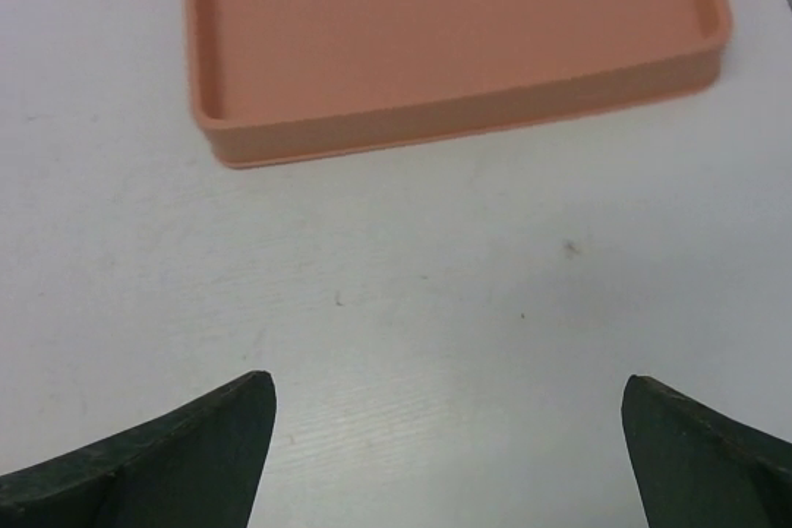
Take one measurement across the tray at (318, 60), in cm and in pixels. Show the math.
Physical span ≈ 32.8 cm
Edges: (189, 65), (719, 65)
Apparent span = 719 − 189 = 530 px
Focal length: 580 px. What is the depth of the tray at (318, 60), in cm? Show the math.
Distance = focal length × physical span / apparent span = 580 × 32.8 / 530 = 35.9 cm
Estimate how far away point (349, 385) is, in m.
0.336
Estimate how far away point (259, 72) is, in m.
0.378
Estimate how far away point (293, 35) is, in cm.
38.4
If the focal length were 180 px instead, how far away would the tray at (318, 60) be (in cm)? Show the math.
Distance = focal length × physical span / apparent span = 180 × 32.8 / 530 = 11.1 cm
